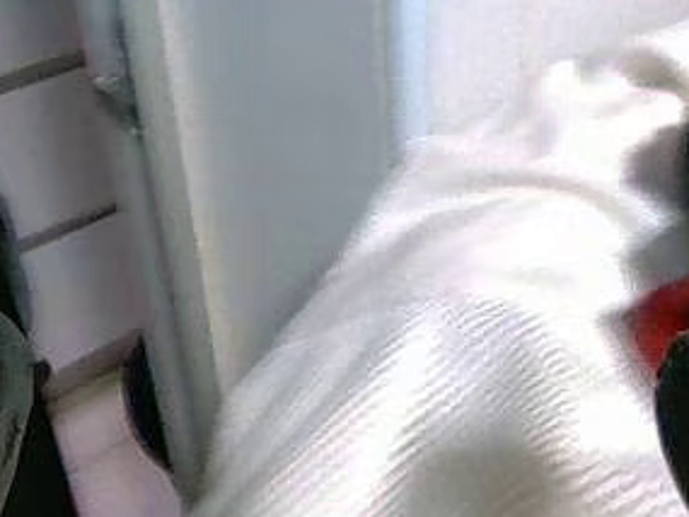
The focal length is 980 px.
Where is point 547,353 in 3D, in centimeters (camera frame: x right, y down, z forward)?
(3.3, 1.6, 16.7)

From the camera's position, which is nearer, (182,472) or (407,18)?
(407,18)

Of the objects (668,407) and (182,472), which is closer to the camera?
(668,407)

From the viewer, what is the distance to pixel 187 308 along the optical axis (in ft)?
1.44

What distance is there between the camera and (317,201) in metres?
0.37

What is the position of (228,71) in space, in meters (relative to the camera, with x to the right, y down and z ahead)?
(-0.045, -0.072, 0.374)

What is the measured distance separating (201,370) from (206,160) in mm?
108

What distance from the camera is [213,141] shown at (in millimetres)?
399

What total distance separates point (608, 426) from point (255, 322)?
292 mm

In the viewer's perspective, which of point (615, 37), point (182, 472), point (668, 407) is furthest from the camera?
point (182, 472)

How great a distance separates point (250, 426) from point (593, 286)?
3.06 inches

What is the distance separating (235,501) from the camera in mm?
196

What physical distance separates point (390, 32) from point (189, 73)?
10.9 cm

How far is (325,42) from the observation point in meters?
0.33

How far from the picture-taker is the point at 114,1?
1.271ft

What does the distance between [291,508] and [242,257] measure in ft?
0.80

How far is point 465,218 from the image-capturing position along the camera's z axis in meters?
0.22

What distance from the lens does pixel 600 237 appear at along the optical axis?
199 millimetres

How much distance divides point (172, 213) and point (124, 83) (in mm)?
59

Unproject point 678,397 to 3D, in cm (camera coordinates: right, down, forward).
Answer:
(3.4, 1.4, 10.3)

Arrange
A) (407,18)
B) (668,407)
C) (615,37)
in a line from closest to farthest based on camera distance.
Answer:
(668,407) → (407,18) → (615,37)

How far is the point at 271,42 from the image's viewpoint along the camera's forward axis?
13.80 inches
